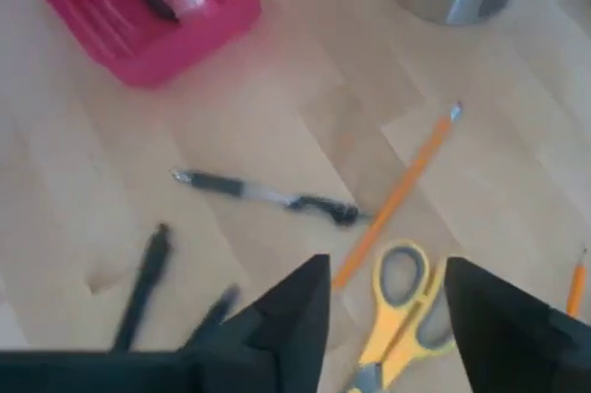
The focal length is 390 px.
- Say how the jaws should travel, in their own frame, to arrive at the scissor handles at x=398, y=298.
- right 0.7 inches; down 3.1 inches; forward 4.4 inches
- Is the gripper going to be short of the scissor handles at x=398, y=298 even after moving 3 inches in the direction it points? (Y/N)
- Y
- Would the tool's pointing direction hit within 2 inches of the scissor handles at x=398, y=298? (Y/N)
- N
